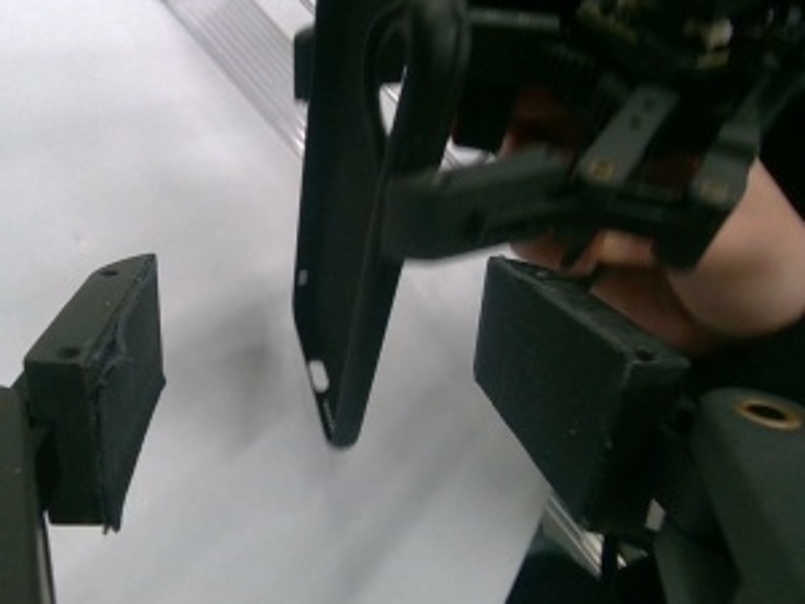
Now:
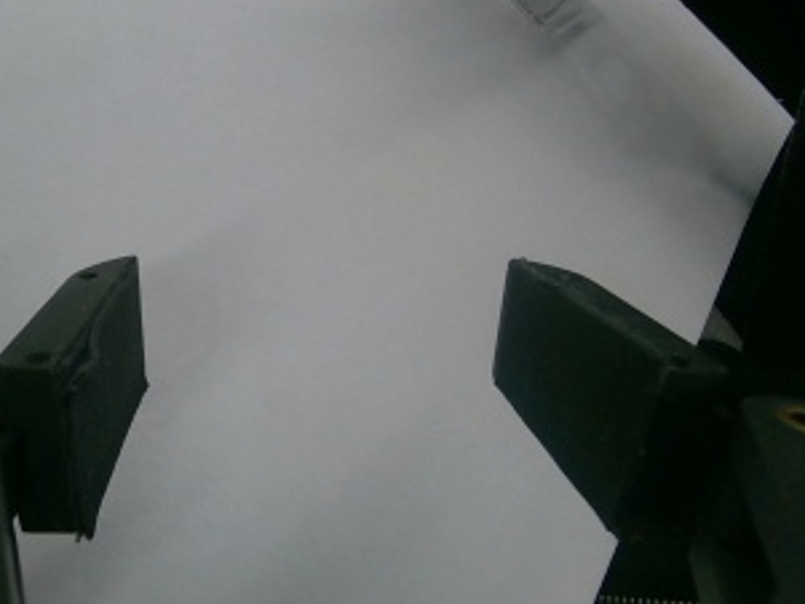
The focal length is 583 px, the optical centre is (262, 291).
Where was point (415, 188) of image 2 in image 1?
[205, 454]
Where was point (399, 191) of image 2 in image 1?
[185, 460]
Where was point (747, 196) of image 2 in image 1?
hidden
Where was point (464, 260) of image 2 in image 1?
[248, 533]
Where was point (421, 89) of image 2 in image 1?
[232, 333]
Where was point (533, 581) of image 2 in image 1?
out of view
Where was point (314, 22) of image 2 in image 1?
hidden
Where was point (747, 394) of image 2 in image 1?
on the gripper
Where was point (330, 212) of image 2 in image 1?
hidden
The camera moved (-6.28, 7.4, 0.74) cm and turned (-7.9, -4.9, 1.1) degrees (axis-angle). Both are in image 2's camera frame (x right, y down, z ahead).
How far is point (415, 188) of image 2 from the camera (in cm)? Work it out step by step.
In image 1: (205, 454)
Lens distortion: small
Corrected for the turn = (205, 454) rotated by (7.9, 4.9, -1.1) degrees = (258, 370)
Disparity in y = 370 - 188 = 182 px
Pixels from centre = 370 - 291 = 79 px
Depth = (focal length * move down - pixels from centre * move ahead) / disparity = (583 * 7.4 - 79 * 0.74) / 182 = (4314.2 - 58.46) / 182 = 4255.74 / 182 = 23.4 cm
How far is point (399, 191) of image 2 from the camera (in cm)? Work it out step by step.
In image 1: (185, 460)
Lens distortion: small
Corrected for the turn = (185, 460) rotated by (7.9, 4.9, -1.1) degrees = (239, 376)
Disparity in y = 376 - 191 = 185 px
Pixels from centre = 376 - 291 = 85 px
Depth = (focal length * move down - pixels from centre * move ahead) / disparity = (583 * 7.4 - 85 * 0.74) / 185 = (4314.2 - 62.9) / 185 = 4251.3 / 185 = 23.0 cm
